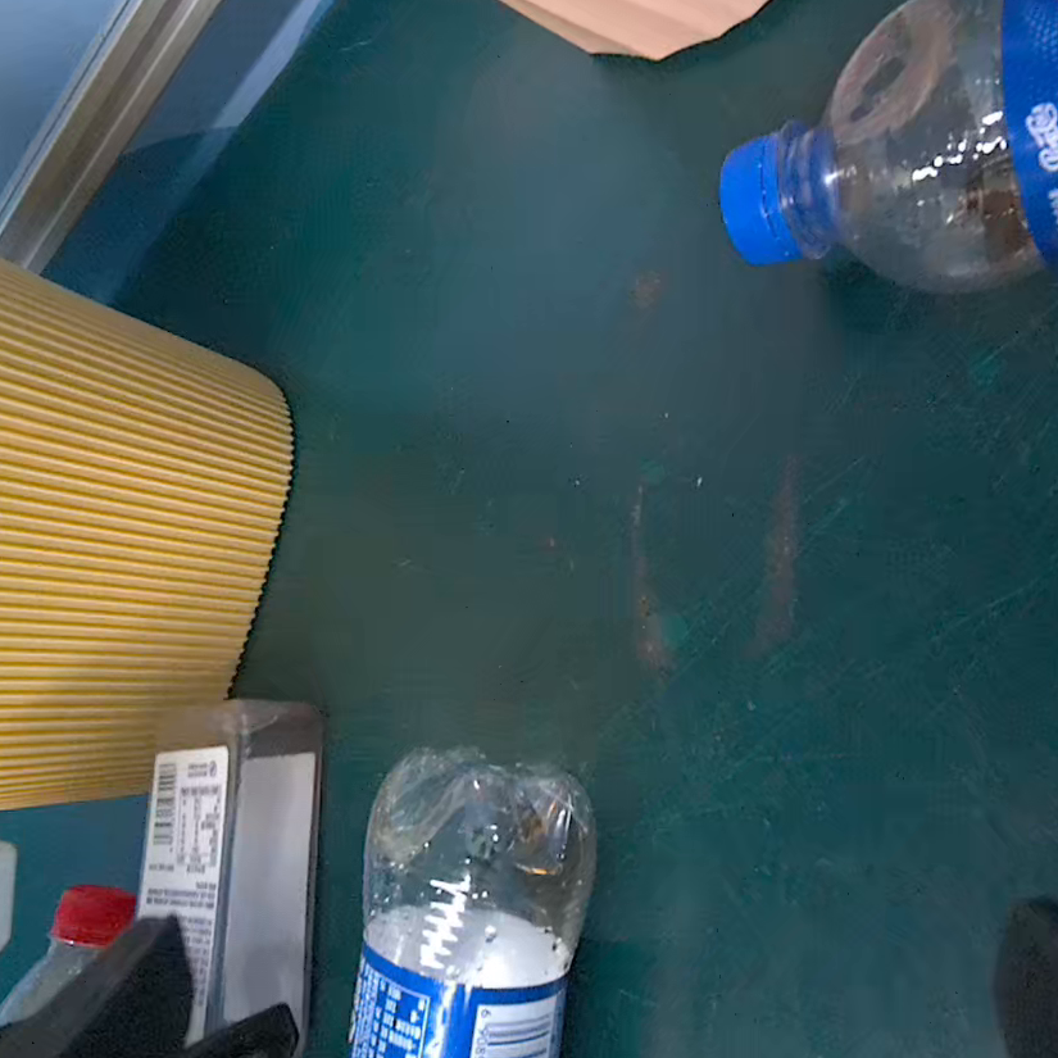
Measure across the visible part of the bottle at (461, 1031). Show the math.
Physical size ≈ 5.3 cm
Endpoints: (352, 1017), (557, 1044)
Size in the image = √((557 - 352)² + (1044 - 1017)²) = 207 px
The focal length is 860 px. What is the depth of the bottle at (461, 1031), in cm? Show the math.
Depth = focal length · physical size / size in the image = 860 · 5.3 / 207 = 22.0 cm
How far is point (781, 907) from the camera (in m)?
0.21
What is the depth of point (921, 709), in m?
0.20
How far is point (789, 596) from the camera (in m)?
0.23
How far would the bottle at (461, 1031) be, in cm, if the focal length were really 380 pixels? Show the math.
Depth = focal length · physical size / size in the image = 380 · 5.3 / 207 = 9.7 cm
